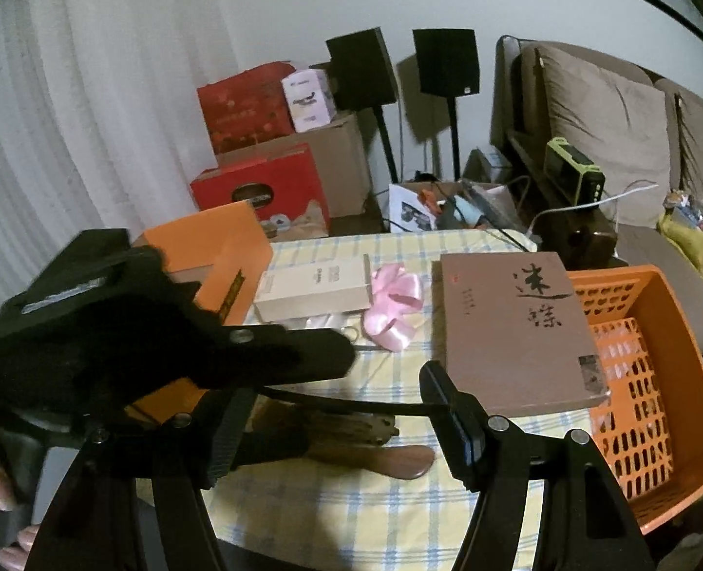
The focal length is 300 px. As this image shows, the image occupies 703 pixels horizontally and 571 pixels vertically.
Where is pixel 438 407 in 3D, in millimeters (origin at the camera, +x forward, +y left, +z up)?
(90, -29, -40)

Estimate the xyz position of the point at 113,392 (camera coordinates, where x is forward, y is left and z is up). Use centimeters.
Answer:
(6.5, 7.1, -3.3)

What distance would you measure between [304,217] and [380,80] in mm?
414

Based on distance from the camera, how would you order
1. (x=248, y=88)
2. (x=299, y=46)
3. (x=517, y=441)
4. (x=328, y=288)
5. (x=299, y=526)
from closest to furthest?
(x=517, y=441) → (x=299, y=526) → (x=328, y=288) → (x=248, y=88) → (x=299, y=46)

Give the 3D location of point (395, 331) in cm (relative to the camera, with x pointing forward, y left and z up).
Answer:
(26.1, -3.9, -4.1)

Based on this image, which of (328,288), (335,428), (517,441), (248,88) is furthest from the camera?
(248,88)

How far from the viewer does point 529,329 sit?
0.767 ft

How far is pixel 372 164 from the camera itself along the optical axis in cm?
105.2

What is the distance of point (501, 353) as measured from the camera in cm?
22.4

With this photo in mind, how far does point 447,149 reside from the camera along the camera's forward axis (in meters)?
1.00

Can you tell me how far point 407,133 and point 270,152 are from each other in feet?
1.85

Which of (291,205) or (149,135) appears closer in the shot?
(149,135)

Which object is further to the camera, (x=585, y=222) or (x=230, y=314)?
(x=585, y=222)

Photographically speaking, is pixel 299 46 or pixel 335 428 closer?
pixel 335 428

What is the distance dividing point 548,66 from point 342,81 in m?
0.61

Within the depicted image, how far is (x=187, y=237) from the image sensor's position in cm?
41.5

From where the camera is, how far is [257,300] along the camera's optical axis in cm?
28.4

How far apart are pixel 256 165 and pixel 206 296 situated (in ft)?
1.57

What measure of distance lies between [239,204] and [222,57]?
2.458 feet

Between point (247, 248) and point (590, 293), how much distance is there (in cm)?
45.7

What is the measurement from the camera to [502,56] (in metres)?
0.70

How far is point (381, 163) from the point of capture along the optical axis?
104.7 cm

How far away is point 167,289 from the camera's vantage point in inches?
2.37
